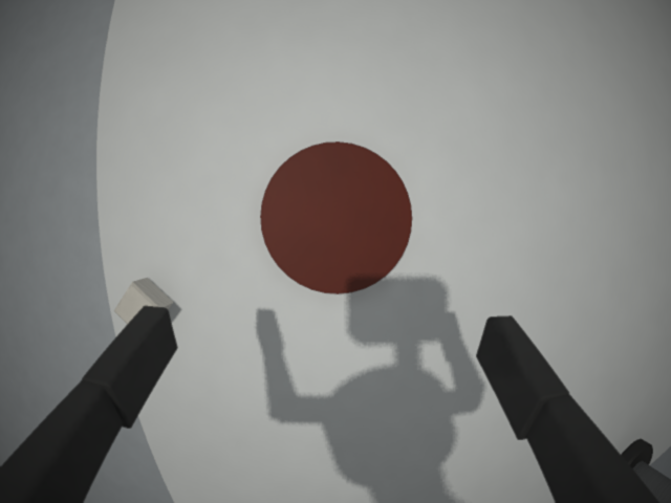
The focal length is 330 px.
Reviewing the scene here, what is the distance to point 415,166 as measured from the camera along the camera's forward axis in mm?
192

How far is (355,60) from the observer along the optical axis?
0.605ft

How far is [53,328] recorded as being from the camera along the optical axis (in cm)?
75.4

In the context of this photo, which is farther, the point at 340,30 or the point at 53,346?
the point at 53,346

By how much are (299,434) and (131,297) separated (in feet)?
0.44

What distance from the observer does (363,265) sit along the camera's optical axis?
18.7 centimetres

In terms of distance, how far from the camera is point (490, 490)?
21.4cm

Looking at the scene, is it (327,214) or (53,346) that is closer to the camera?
(327,214)

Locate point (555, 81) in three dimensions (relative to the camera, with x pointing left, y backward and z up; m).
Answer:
(-0.177, -0.202, 0.137)

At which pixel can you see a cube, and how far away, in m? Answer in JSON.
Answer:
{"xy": [141, 298], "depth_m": 0.156}

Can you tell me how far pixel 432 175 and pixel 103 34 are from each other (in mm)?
1171

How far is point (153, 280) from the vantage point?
17.7 centimetres

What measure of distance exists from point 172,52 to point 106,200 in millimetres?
104

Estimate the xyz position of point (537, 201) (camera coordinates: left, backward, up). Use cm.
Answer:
(-14.2, -20.3, 3.5)

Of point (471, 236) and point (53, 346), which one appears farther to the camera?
point (53, 346)

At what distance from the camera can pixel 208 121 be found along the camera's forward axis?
0.18 meters

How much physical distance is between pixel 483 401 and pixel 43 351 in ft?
3.97

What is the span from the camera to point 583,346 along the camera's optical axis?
0.707 feet

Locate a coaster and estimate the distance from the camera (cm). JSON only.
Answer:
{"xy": [336, 217], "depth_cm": 18.4}
